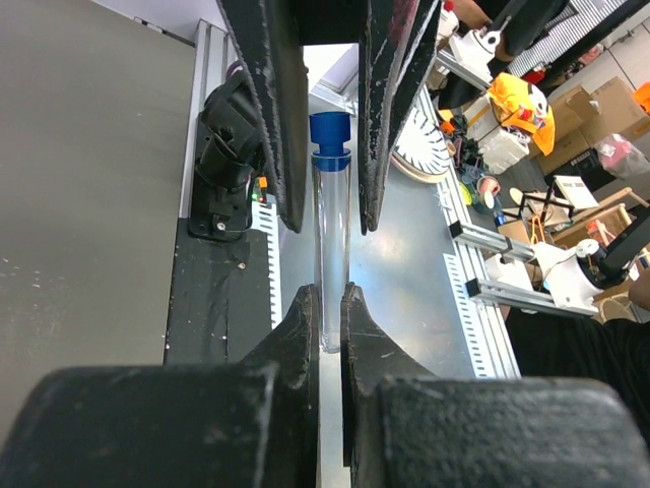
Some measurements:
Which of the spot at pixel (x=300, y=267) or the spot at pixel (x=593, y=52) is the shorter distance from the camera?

spot at pixel (x=300, y=267)

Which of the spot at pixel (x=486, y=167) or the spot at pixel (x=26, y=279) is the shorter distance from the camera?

spot at pixel (x=26, y=279)

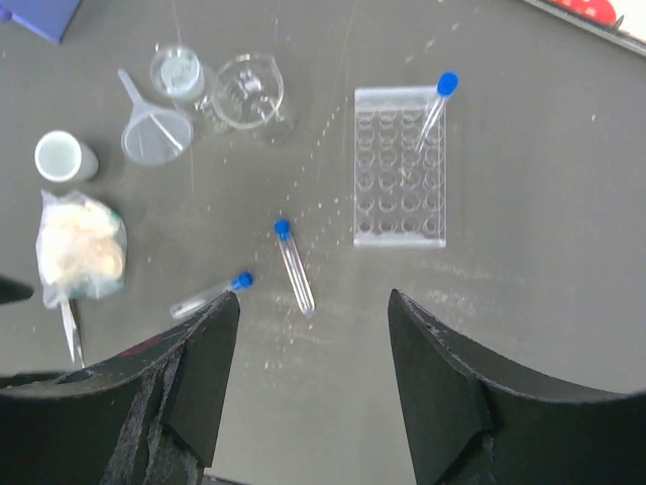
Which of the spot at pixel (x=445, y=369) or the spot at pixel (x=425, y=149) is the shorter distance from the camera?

spot at pixel (x=445, y=369)

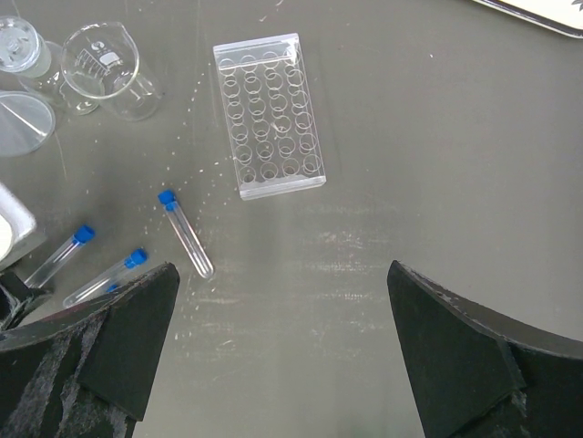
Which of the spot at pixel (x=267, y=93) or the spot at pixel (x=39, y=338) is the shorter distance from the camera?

spot at pixel (x=39, y=338)

